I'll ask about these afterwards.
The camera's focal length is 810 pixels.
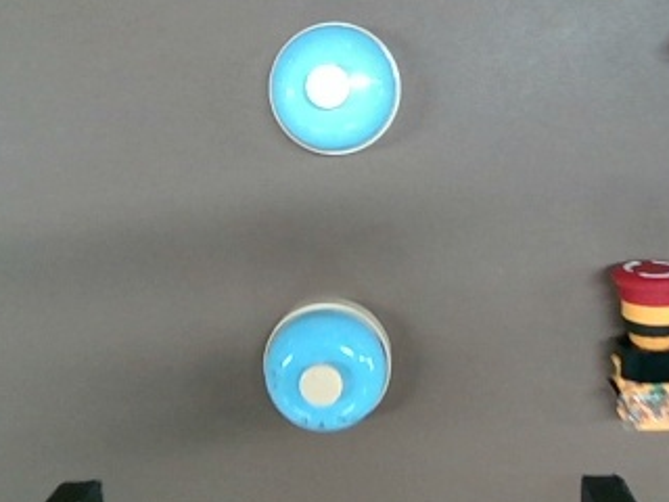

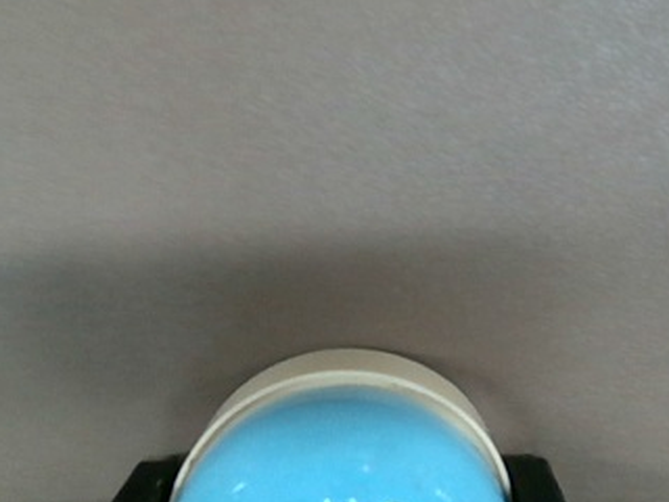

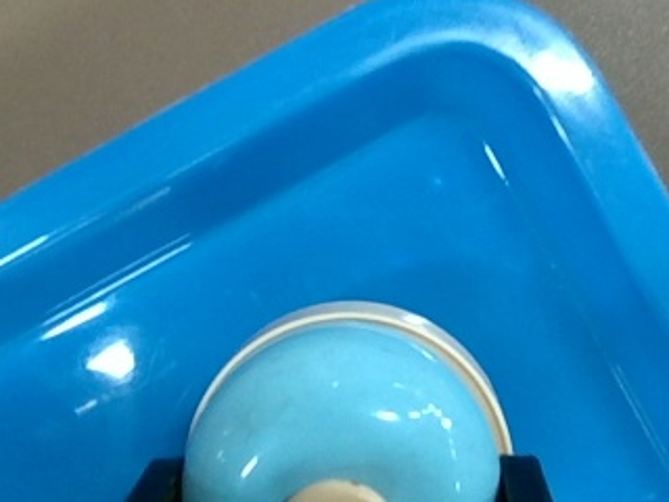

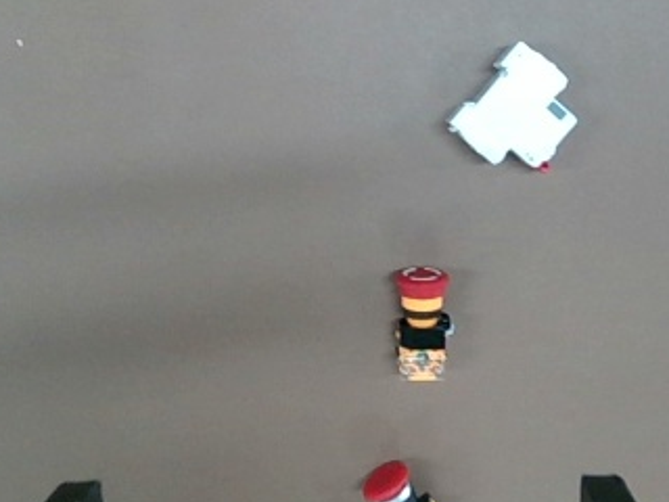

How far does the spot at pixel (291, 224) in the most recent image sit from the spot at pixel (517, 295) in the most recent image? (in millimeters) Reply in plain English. Estimated: 175 millimetres.
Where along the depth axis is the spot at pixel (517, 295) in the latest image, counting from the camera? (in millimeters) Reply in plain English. The depth is 598 millimetres.
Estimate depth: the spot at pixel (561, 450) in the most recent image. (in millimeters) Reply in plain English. 622 millimetres, roughly.
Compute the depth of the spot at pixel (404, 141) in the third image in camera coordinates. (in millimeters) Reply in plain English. I'd estimate 197 millimetres.
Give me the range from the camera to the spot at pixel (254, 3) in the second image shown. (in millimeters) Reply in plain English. Its depth is about 150 millimetres.
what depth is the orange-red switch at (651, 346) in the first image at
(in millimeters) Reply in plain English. It's about 373 millimetres away.
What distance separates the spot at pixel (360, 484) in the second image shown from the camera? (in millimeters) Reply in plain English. Roughly 124 millimetres from the viewpoint.
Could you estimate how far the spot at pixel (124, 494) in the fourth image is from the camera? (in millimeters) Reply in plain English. 638 millimetres, roughly.
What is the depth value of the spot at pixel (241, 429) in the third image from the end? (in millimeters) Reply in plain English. The spot at pixel (241, 429) in the third image from the end sits about 135 millimetres away.
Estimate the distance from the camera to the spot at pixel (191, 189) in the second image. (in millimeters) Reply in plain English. That's 154 millimetres.
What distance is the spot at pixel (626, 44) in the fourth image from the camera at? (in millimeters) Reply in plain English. Looks like 558 millimetres.
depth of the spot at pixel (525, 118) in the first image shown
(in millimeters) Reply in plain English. The camera is 387 millimetres from the spot at pixel (525, 118) in the first image shown.
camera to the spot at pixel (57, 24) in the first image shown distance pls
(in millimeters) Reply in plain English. About 407 millimetres.
